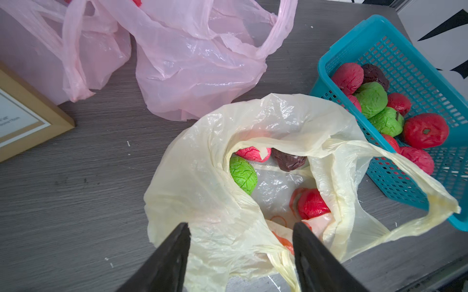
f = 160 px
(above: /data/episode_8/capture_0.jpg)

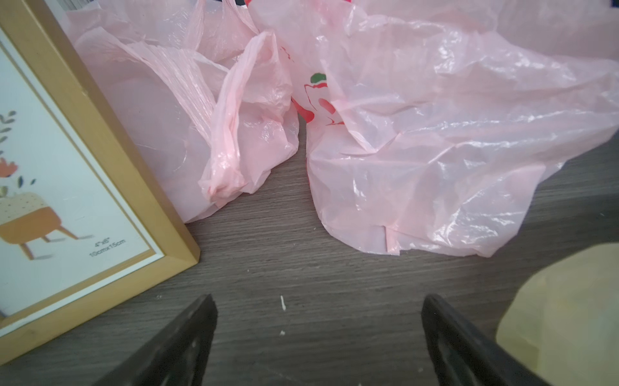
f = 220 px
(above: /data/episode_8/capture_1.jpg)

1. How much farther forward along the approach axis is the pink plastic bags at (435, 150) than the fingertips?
About 6.9 centimetres.
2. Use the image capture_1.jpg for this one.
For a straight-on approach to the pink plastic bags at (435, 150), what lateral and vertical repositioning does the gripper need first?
Right 7.7 centimetres, up 4.6 centimetres.
